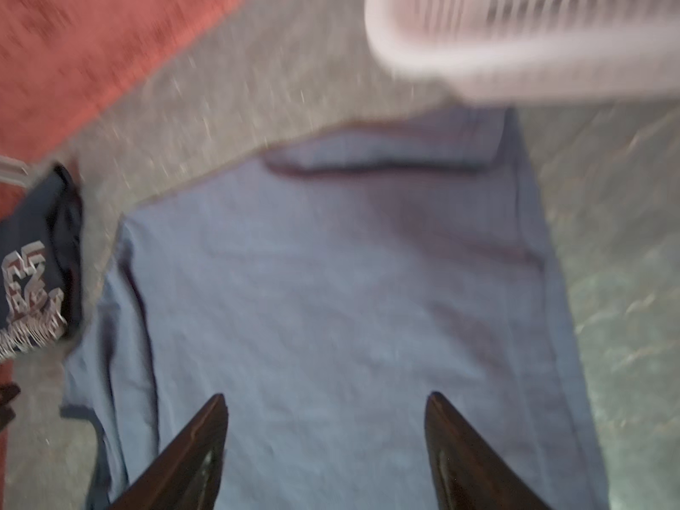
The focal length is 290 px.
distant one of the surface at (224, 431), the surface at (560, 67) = The surface at (560, 67)
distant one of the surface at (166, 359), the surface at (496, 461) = The surface at (166, 359)
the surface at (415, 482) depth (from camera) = 21.3cm
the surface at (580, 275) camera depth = 18.5cm
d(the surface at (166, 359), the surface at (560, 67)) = 41.0cm
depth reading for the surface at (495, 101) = 21.0cm
